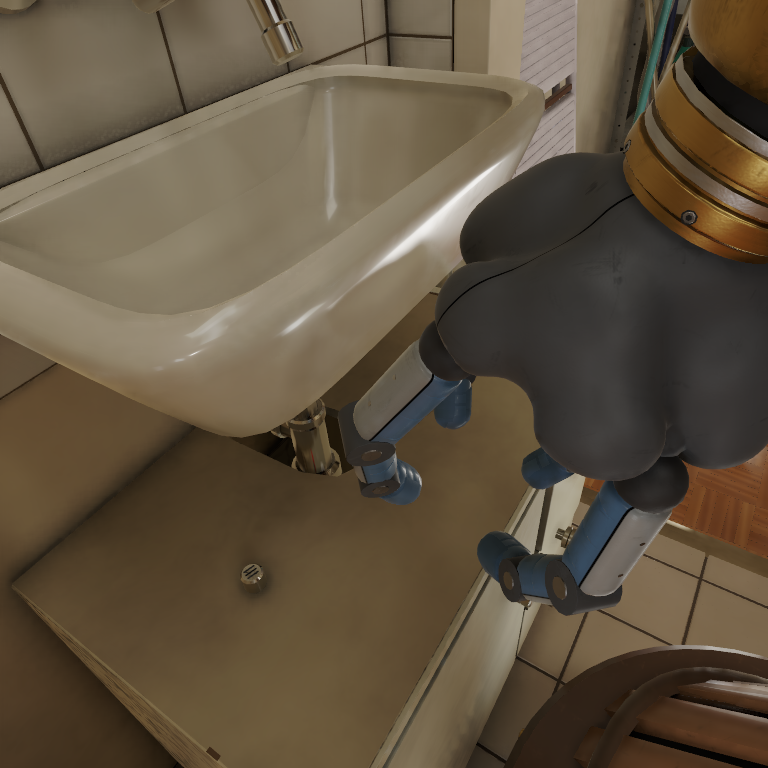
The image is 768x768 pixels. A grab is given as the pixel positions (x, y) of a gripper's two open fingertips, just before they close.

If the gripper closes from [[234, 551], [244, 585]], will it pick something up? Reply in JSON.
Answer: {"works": false, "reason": "finger_hits_object"}

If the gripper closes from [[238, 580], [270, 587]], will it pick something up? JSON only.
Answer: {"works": true}

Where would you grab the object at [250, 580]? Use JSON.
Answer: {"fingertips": [[233, 592], [276, 571]]}

